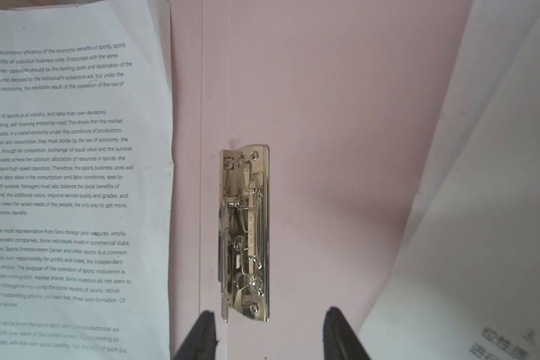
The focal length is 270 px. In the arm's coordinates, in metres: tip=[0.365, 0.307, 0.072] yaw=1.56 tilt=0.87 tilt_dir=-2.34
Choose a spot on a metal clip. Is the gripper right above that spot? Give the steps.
Metal clip: pixel (242, 265)
Spot straight below the gripper: (318, 292)
Offset right in the picture ~ -0.046 m
Offset up in the picture ~ 0.006 m
Picture right, in the arm's axes = (cos(yaw), sin(yaw)) = (cos(1.56), sin(1.56)) = (0.011, 1.000)
Picture up, in the arm's axes = (-sin(yaw), cos(yaw)) = (-1.000, 0.011)
Move = offset right * picture right + offset up * picture up = -0.046 * (0.011, 1.000) + 0.006 * (-1.000, 0.011) = (-0.007, -0.046) m
New position = tip + move = (0.365, 0.307) + (-0.007, -0.046) = (0.358, 0.261) m
Distance to move = sqrt((-0.007)**2 + (-0.046)**2) = 0.047 m
Lined up (within 0.02 m)? 0.047 >= 0.02, so no
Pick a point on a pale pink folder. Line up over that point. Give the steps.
Pale pink folder: pixel (313, 60)
Spot straight below the gripper: (318, 292)
Offset right in the picture ~ 0.001 m
Offset up in the picture ~ 0.103 m
Picture right, in the arm's axes = (cos(yaw), sin(yaw)) = (cos(1.56), sin(1.56)) = (0.011, 1.000)
Picture up, in the arm's axes = (-sin(yaw), cos(yaw)) = (-1.000, 0.011)
Move = offset right * picture right + offset up * picture up = 0.001 * (0.011, 1.000) + 0.103 * (-1.000, 0.011) = (-0.103, 0.002) m
New position = tip + move = (0.365, 0.307) + (-0.103, 0.002) = (0.262, 0.309) m
Distance to move = sqrt((-0.103)**2 + 0.002**2) = 0.103 m
Already lined up (within 0.02 m)? 0.103 >= 0.02, so no
